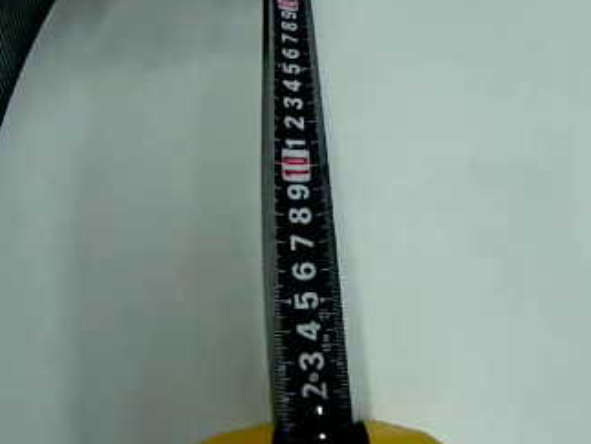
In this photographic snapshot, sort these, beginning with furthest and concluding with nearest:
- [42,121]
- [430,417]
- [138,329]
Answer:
[42,121] → [138,329] → [430,417]

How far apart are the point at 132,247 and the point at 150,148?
0.046 m

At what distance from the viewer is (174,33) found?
7.57 inches

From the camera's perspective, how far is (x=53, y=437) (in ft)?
0.426

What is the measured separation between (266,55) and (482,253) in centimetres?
12.9

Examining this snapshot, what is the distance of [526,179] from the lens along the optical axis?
146mm

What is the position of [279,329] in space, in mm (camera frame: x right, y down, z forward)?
(-5, 34, 117)

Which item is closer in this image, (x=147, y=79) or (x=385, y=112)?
(x=385, y=112)

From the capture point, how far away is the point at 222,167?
0.527ft

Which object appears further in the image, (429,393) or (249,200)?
(249,200)

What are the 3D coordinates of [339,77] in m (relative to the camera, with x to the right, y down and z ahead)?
(0.019, -0.067, 0.170)

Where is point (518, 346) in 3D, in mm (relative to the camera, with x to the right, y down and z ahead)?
(85, 47, 125)

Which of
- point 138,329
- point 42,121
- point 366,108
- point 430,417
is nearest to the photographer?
point 430,417

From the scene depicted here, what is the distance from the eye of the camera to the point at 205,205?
0.156 m

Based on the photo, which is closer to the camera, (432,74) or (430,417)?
(430,417)

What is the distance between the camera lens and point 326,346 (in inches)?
4.58

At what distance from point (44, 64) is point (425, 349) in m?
0.273

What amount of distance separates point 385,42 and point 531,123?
0.082 meters

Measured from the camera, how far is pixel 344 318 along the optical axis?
13.6cm

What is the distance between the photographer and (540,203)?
0.142 meters

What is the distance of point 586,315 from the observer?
125mm

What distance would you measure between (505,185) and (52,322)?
20.9cm

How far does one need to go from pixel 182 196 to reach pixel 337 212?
0.214 ft
